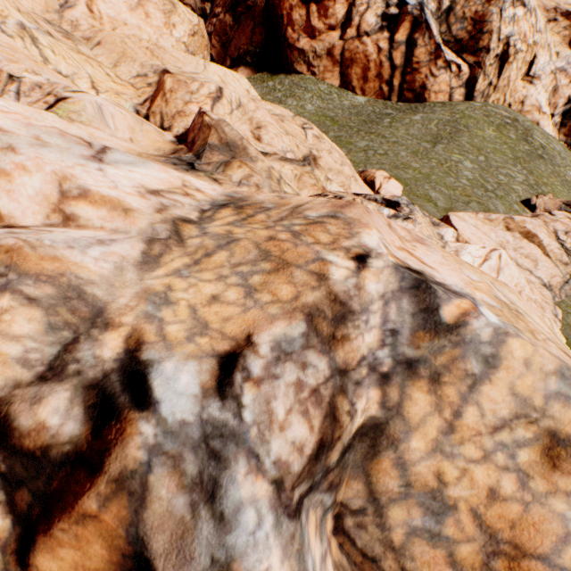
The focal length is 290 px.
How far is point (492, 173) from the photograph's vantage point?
76.7 feet

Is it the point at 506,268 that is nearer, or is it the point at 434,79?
the point at 506,268

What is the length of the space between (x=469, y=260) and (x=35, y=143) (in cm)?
1129

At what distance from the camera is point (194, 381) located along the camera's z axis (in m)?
2.47

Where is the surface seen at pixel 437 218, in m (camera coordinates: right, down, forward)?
(9.07, -4.01, 17.02)

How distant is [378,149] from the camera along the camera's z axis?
23578mm

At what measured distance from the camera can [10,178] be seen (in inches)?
136

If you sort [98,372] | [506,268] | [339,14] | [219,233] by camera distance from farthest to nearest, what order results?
[339,14] → [506,268] → [219,233] → [98,372]

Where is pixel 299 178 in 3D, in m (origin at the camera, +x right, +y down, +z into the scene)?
(0.64, -4.94, 13.23)

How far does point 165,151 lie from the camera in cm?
1243

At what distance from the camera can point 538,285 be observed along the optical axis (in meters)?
15.3

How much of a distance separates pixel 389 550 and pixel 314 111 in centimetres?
3466

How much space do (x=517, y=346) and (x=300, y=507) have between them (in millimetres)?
2959

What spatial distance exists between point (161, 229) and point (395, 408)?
364 centimetres

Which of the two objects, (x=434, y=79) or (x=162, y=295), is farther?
(x=434, y=79)

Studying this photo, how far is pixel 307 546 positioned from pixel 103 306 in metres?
2.98

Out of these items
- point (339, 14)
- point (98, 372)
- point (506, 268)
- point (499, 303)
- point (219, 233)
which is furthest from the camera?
point (339, 14)

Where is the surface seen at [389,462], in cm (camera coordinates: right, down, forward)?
(118, 201, 324)

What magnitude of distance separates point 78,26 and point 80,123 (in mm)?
22653

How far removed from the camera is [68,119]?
10.0 metres

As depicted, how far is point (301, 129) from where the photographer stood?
1808 centimetres

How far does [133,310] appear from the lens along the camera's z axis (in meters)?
2.96

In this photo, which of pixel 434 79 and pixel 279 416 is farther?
pixel 434 79
